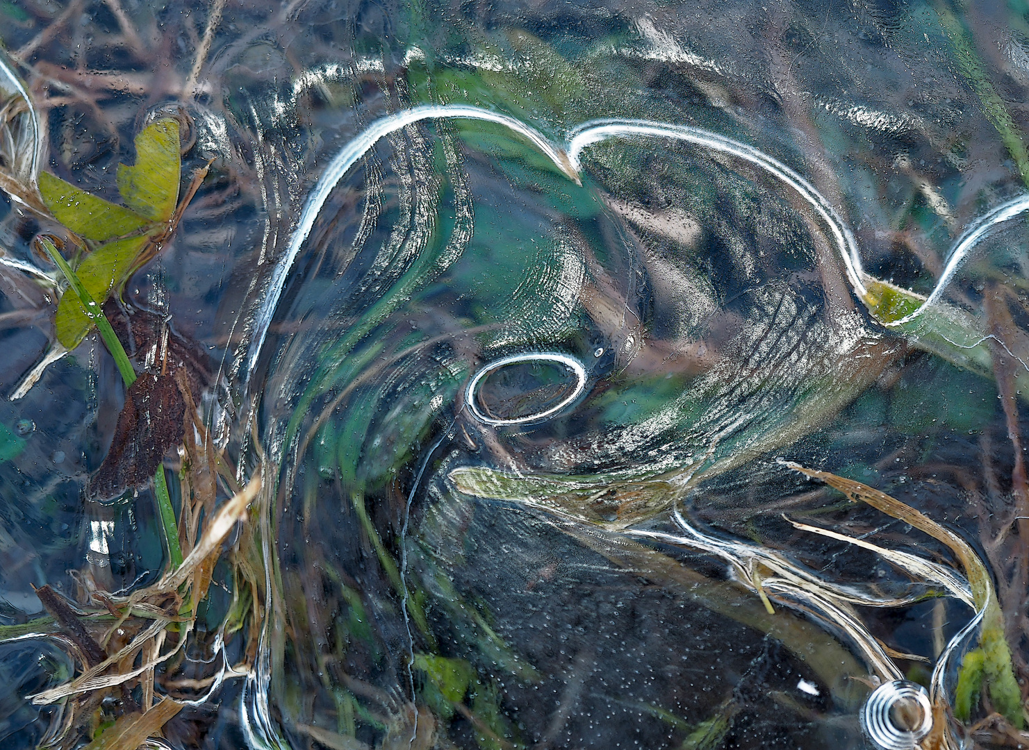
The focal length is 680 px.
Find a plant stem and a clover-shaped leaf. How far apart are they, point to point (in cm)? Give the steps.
Plant stem: pixel (128, 382), depth ≈ 10.8 cm
Clover-shaped leaf: pixel (115, 220), depth ≈ 10.8 cm
Difference across the image ≈ 2.5 cm
Depth difference = 10.8 - 10.8 = 0.0 cm
Straight-line distance = sqrt(difference across the image^2 + depth difference^2) = sqrt(2.5^2 + 0.0^2) = 2.5 cm
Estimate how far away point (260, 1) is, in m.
0.109
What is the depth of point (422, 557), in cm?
10.7
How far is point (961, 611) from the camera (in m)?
0.103
